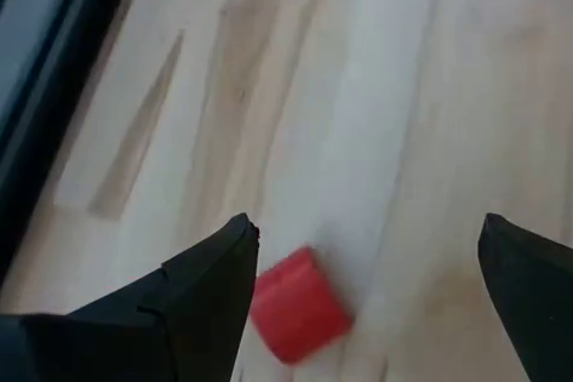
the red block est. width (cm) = 3
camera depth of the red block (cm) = 14
